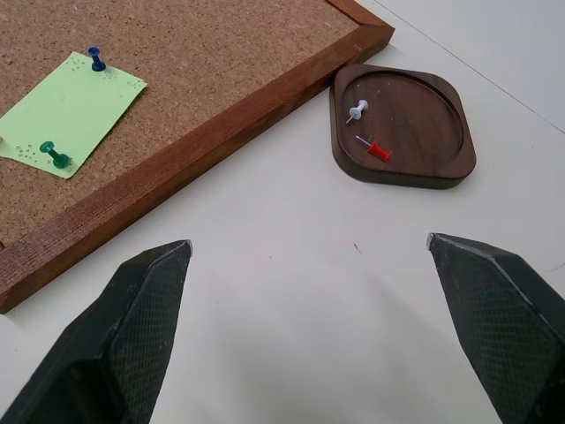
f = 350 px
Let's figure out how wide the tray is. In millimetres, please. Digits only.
91
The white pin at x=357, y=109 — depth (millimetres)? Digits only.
214
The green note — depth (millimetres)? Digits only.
188
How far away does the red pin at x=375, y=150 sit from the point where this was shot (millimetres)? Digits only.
202
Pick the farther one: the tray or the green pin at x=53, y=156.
tray
